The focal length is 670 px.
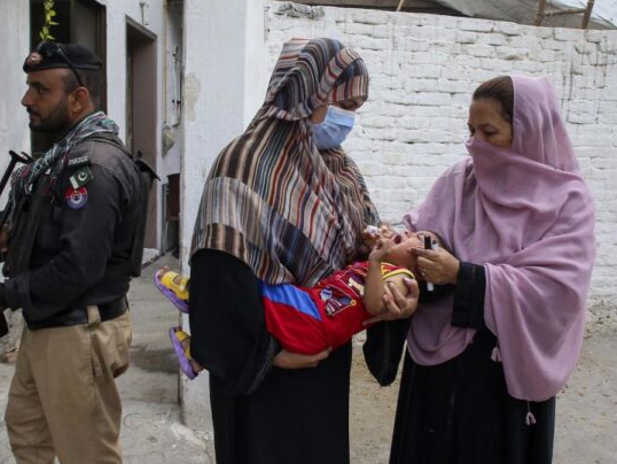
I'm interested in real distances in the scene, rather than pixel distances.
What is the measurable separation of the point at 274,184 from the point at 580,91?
4.58 m

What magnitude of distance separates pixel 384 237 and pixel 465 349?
17.0 inches

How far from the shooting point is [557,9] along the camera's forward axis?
6.09 m

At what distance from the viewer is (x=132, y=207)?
2.29 meters

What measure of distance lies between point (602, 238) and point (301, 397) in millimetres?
4666

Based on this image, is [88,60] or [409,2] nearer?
[88,60]

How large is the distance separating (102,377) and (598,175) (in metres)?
4.71

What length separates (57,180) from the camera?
2.15 metres

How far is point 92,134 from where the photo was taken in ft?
7.39

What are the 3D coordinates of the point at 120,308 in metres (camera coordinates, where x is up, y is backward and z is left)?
(-0.28, -2.39, 0.68)

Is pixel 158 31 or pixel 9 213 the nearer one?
pixel 9 213

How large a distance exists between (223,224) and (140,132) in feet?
20.7

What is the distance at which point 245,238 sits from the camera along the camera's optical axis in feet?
5.50

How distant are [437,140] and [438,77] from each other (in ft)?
1.55

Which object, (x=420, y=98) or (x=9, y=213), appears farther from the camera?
(x=420, y=98)

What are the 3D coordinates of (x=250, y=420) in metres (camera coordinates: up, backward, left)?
(-0.53, -1.85, 0.16)

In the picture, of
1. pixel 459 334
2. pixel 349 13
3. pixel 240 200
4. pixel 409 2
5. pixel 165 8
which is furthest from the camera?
pixel 165 8

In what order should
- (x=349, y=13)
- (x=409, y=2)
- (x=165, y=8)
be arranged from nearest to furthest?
(x=349, y=13) → (x=409, y=2) → (x=165, y=8)

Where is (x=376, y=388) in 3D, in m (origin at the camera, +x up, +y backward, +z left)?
(-1.03, -4.42, -0.45)

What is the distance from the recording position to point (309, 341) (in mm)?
1752

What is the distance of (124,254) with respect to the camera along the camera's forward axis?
2.33 metres

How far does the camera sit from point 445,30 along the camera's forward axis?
5.11 metres

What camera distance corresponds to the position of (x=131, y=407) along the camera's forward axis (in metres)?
3.67
